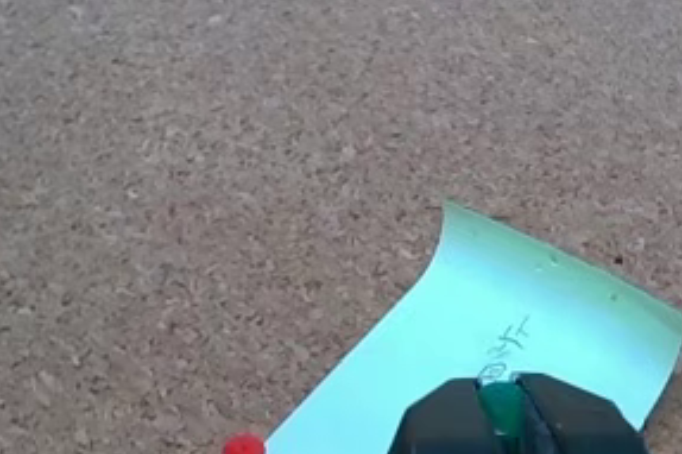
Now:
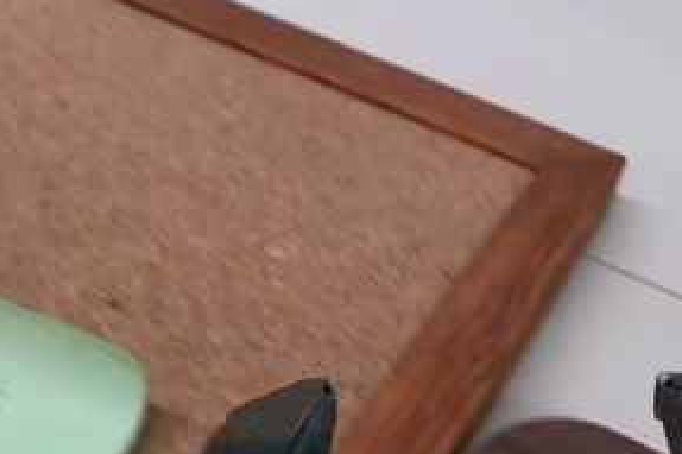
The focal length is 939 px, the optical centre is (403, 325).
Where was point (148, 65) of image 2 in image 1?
[632, 17]
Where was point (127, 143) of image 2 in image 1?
[618, 97]
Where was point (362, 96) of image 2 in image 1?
out of view
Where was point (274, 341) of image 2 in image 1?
out of view
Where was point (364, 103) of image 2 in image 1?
out of view
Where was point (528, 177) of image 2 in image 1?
out of view
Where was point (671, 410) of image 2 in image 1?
on the gripper
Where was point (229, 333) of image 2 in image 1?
out of view
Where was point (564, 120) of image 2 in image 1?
out of view
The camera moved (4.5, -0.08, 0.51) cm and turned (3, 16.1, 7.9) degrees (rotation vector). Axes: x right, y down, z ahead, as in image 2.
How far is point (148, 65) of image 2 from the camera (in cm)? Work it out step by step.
In image 1: (632, 17)
Lens distortion: small
Without the rotation = (632, 17) rotated by (-3, -16.1, -7.9) degrees = (324, 67)
Disparity in x = 324 - 148 = 176 px
Pixels from centre = 324 - 403 = -79 px
Depth = (focal length * move right - pixels from centre * move ahead) / disparity = (939 * 4.5 - (-79) * 0.51) / 176 = (4225.5 - (-40.29)) / 176 = 4265.79 / 176 = 24.2 cm
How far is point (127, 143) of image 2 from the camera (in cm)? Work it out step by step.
In image 1: (618, 97)
Lens distortion: small
Without the rotation = (618, 97) rotated by (-3, -16.1, -7.9) degrees = (321, 144)
Disparity in x = 321 - 127 = 194 px
Pixels from centre = 321 - 403 = -82 px
Depth = (focal length * move right - pixels from centre * move ahead) / disparity = (939 * 4.5 - (-82) * 0.51) / 194 = (4225.5 - (-41.82)) / 194 = 4267.32 / 194 = 22.0 cm
